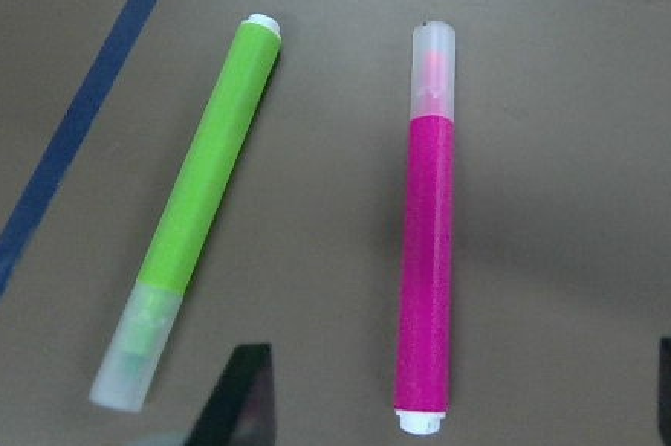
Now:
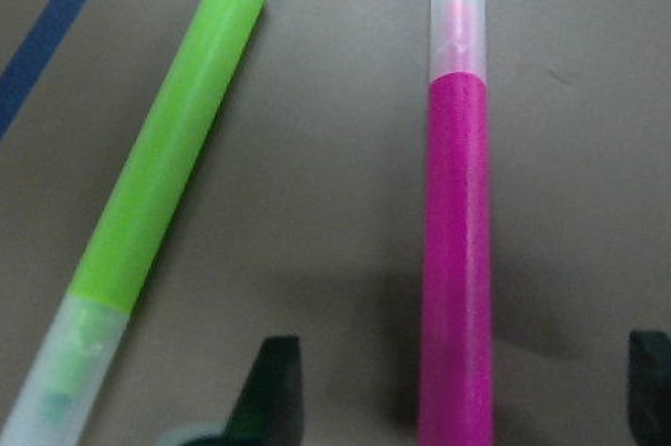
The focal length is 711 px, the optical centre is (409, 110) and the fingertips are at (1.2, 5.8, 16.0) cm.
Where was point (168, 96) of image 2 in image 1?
[207, 131]
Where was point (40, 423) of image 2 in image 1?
[121, 375]
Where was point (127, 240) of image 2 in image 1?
[179, 242]
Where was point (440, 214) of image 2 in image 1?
[415, 228]
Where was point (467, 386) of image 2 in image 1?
[431, 355]
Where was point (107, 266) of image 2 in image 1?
[165, 262]
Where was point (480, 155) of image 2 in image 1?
[447, 180]
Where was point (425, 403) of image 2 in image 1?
[401, 366]
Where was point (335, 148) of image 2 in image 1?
[337, 167]
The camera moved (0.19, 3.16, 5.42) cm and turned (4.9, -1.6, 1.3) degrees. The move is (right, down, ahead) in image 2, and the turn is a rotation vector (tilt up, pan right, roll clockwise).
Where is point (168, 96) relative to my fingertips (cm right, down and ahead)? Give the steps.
Match in image 1: (207, 131)
Lens distortion: small
With the camera's turn undone = (207, 131) rotated by (-4.9, 1.6, -1.3) degrees = (228, 196)
Parallax in y = 196 - 96 = 100 px
Pixels from centre = 196 - 110 = 86 px
Depth = (focal length × move down - pixels from centre × move ahead) / parallax = (711 × 3.16 - 86 × 5.42) / 100 = (2246.76 - 466.12) / 100 = 1780.64 / 100 = 17.8 cm
Right of the camera = (x - centre x) × depth / focal length = (168 - 409) × 17.8 / 711 = -6.0 cm
Down from the camera = (y - centre y) × depth / focal length = (96 - 110) × 17.8 / 711 = -0.4 cm
From the fingertips = (right, down, depth) - fingertips = (-6.0, -0.4, 17.8) - (1.2, 5.8, 16.0) = (-7.2, -6.2, 1.8) cm
Is that point where the fingertips would close? no
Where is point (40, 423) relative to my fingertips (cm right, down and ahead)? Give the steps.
Match in image 1: (121, 375)
Lens distortion: small
With the camera's turn undone = (121, 375) rotated by (-4.9, 1.6, -1.3) degrees = (141, 450)
Parallax in x = 141 - 40 = 101 px
Pixels from centre = 141 - 409 = -268 px
Depth = (focal length × move right - pixels from centre × move ahead) / parallax = (711 × 0.19 - (-268) × 5.42) / 101 = (135.09 - (-1452.56)) / 101 = 1587.65 / 101 = 15.7 cm
Right of the camera = (x - centre x) × depth / focal length = (40 - 409) × 15.7 / 711 = -8.1 cm
Down from the camera = (y - centre y) × depth / focal length = (423 - 110) × 15.7 / 711 = 6.9 cm
From the fingertips = (right, down, depth) - fingertips = (-8.1, 6.9, 15.7) - (1.2, 5.8, 16.0) = (-9.3, 1.1, -0.3) cm
Is that point where the fingertips would close? no
